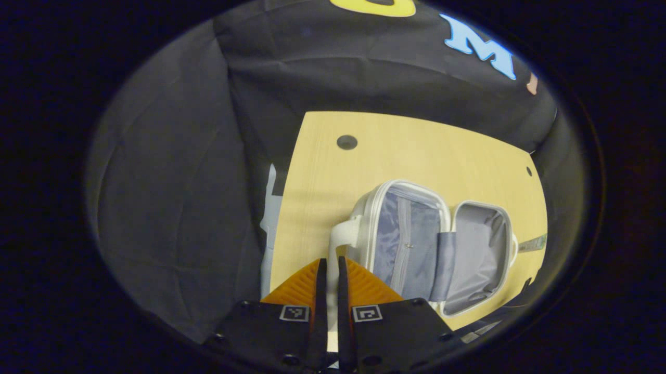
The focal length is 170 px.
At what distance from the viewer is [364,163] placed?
0.29 meters

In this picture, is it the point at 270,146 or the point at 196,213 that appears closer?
the point at 196,213

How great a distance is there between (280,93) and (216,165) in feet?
1.57

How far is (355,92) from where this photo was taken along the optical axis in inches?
22.97

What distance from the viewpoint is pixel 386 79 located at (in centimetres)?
49.2

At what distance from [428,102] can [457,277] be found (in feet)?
2.39

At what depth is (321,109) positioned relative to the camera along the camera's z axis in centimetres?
70.0

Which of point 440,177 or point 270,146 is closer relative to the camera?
point 440,177

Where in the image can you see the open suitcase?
(411,239)

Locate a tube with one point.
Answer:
(532, 243)

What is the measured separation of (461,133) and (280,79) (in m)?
0.74

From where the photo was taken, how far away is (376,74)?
479mm

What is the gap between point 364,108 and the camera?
0.66m

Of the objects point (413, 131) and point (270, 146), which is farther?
point (270, 146)

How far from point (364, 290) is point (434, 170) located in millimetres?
293

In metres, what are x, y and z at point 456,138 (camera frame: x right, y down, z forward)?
(0.327, -0.152, 0.328)

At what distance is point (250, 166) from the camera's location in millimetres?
857

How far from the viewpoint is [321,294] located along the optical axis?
78 millimetres

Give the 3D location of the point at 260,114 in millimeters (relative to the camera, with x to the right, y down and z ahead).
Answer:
(-398, -467, 762)
